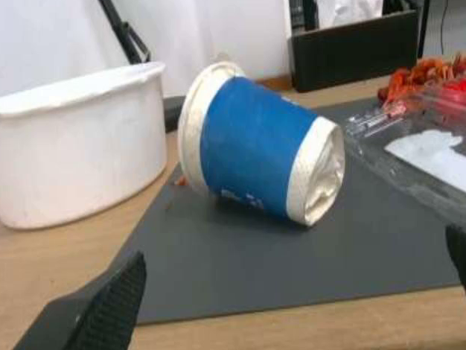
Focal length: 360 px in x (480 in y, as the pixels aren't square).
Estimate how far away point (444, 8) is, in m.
2.398
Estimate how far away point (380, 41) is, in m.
0.642
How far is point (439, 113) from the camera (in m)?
0.373
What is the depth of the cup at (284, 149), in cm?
27.7
